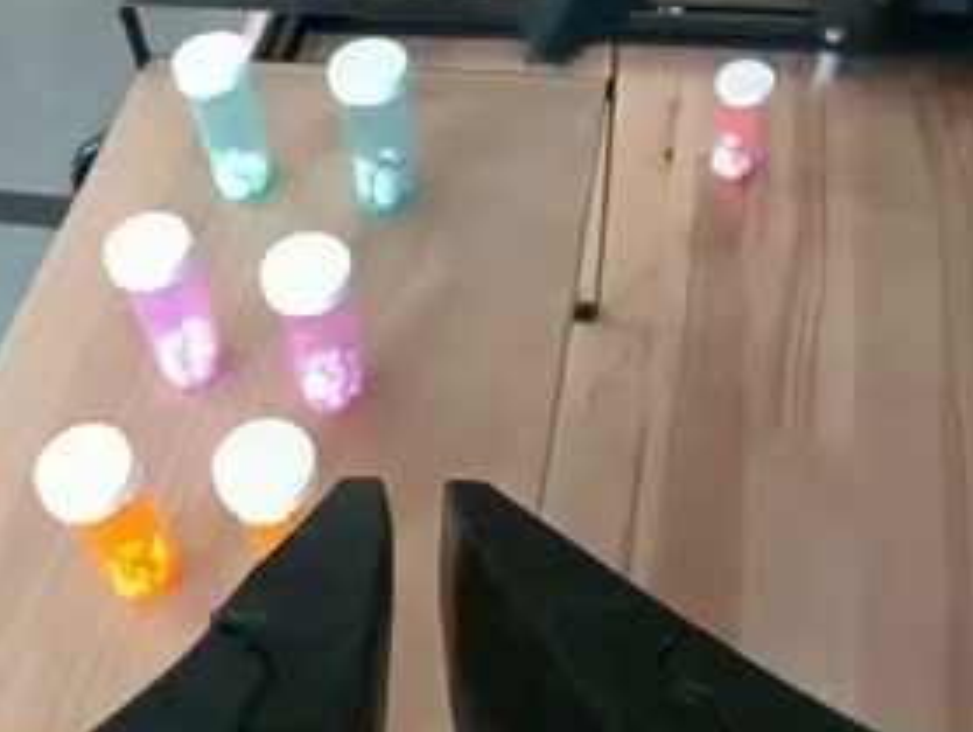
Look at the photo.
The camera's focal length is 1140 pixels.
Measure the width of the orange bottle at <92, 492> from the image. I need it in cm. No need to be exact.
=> Roughly 2 centimeters.
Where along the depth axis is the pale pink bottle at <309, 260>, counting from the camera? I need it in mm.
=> The depth is 326 millimeters.
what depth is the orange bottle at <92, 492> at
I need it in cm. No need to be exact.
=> Somewhere near 29 centimeters.
